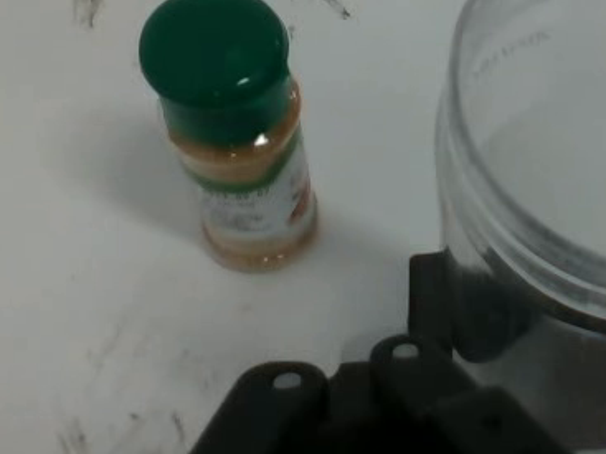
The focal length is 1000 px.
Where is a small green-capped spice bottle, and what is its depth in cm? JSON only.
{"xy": [213, 45], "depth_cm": 24.7}
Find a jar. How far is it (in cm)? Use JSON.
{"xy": [580, 294], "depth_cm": 15.4}
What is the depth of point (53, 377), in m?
0.306
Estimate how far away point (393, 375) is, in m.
0.139
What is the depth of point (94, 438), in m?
0.297
